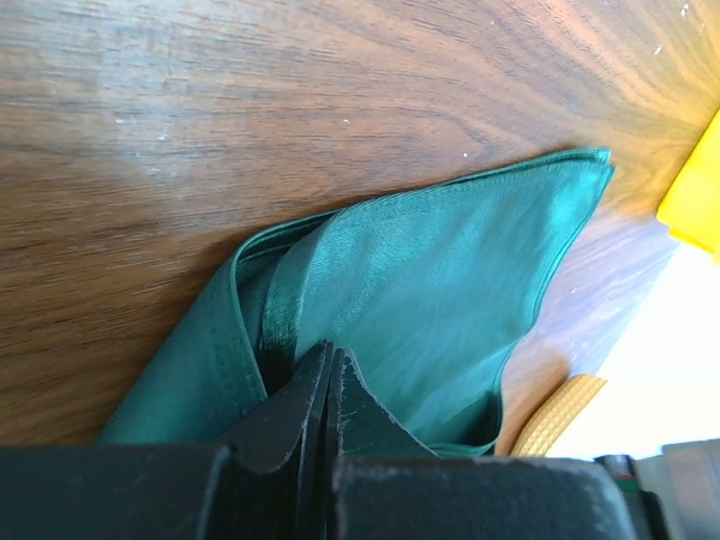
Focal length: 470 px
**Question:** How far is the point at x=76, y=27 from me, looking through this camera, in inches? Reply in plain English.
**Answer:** The point at x=76, y=27 appears at a camera distance of 2.6 in.

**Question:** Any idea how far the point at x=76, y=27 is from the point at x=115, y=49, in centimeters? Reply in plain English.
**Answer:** The segment joining the point at x=76, y=27 and the point at x=115, y=49 has a length of 0.6 cm.

